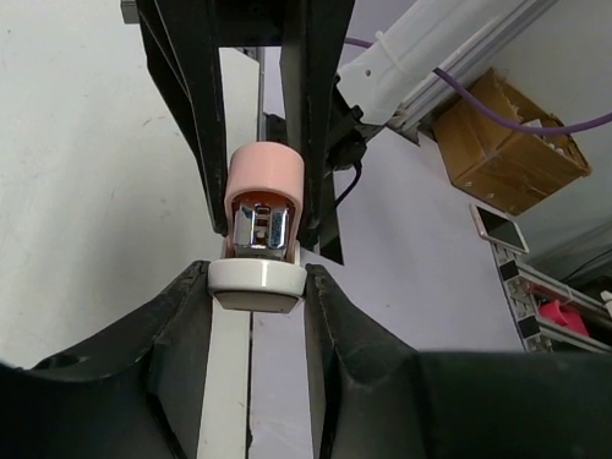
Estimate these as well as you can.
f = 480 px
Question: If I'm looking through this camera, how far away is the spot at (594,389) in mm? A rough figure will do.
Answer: 34 millimetres

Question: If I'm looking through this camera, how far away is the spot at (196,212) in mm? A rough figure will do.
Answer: 499 millimetres

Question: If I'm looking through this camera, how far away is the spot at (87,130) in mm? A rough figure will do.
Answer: 465 millimetres

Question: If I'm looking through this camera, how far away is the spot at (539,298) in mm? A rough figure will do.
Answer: 886 millimetres

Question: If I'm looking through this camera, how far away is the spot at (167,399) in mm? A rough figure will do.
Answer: 88 millimetres

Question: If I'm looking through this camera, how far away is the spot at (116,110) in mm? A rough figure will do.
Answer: 502 millimetres

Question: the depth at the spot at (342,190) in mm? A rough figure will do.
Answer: 690 millimetres

